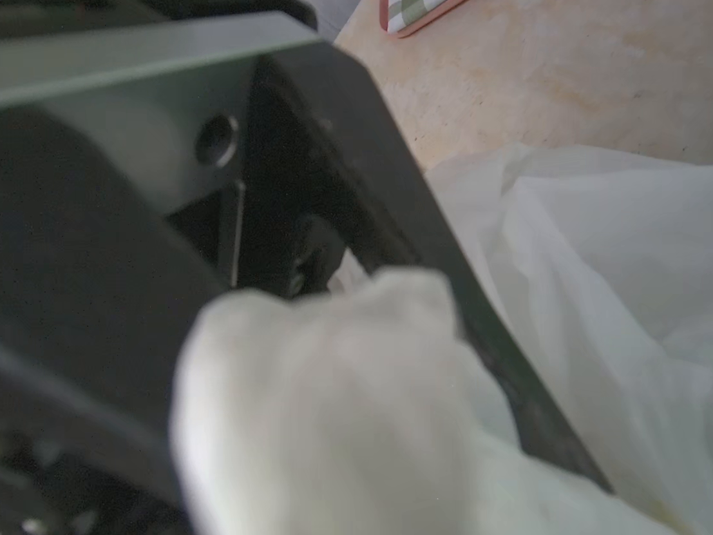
camera distance: pixel x=505, y=20 less than pixel x=631, y=117? Reply YES or NO.
NO
How far away does pixel x=437, y=11 sit from the point where this was shot (inches)?
16.9
what depth is pixel x=554, y=116 at
Answer in inches.
13.1
Check if pixel x=345, y=128 is closer to camera than pixel x=501, y=94. Reply YES or NO.
YES
how far is pixel x=631, y=117 from pixel x=389, y=26 in real life
Answer in inches.
10.2
Tell me the distance from the viewpoint to pixel x=389, y=26. Answer in inches.
17.9
